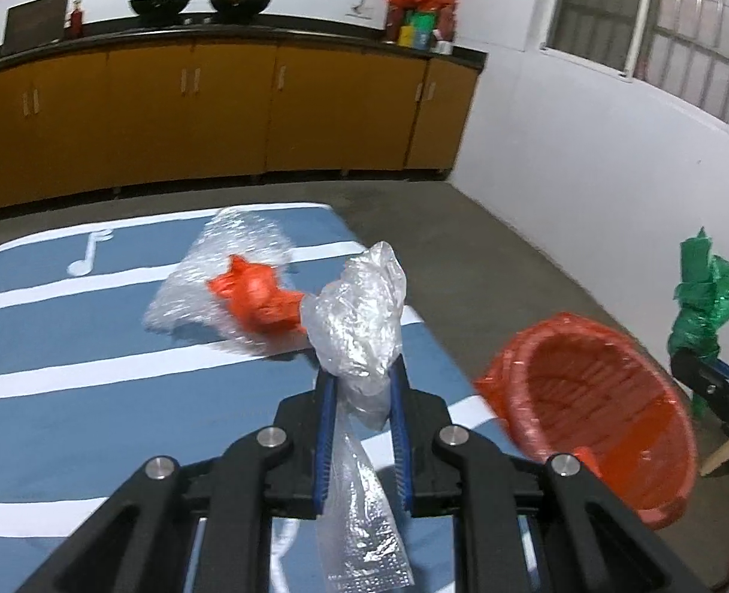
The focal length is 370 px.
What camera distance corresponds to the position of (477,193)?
2067 millimetres

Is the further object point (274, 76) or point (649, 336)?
point (274, 76)

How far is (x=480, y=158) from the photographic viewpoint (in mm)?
1986

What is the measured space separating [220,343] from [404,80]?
5.955ft

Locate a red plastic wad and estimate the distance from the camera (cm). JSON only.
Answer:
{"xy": [257, 300], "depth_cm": 29.0}

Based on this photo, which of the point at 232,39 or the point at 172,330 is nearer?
the point at 172,330

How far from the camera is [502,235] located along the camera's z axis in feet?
5.950

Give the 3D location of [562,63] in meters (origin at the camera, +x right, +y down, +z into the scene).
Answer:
(0.974, -1.118, 1.333)

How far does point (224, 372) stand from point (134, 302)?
137mm

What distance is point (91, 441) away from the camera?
0.209m

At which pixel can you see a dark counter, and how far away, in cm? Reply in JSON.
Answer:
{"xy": [184, 32], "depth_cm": 108.2}

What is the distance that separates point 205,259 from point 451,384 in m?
0.284

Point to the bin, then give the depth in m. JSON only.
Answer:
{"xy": [604, 396], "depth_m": 0.441}

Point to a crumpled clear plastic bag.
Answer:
(359, 324)

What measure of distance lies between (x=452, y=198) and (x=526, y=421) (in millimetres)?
1935

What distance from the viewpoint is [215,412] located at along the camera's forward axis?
0.859ft

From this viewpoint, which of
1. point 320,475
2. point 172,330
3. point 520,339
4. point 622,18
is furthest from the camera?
point 622,18

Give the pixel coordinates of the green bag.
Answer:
(706, 300)

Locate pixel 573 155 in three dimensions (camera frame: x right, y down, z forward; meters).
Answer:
(0.990, -0.650, 1.442)

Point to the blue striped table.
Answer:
(35, 414)

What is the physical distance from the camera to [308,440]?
0.262ft

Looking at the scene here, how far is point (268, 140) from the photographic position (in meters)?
1.596

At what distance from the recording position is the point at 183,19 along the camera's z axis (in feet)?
3.961
